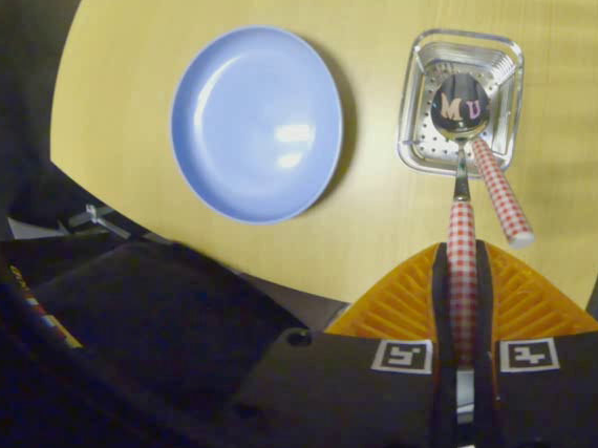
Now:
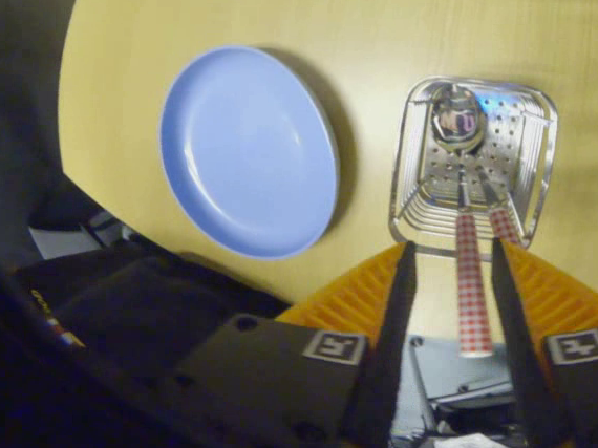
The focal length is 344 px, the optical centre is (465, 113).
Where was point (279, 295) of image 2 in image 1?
[267, 271]
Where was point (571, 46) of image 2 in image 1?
[534, 37]
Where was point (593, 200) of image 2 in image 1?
[560, 166]
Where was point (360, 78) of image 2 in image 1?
[363, 60]
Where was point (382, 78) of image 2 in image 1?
[382, 69]
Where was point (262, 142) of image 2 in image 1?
[271, 114]
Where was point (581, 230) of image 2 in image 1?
[552, 193]
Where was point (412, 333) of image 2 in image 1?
hidden
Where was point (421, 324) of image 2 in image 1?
hidden
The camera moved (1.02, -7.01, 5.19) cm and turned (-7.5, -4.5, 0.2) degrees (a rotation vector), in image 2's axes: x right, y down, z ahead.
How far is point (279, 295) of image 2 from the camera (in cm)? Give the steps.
Match in image 1: (267, 271)
Lens distortion: too large to triangulate
Depth ≈ 28.9 cm
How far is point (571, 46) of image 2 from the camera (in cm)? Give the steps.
Match in image 1: (534, 37)
Lens distortion: too large to triangulate
Depth ≈ 26.8 cm
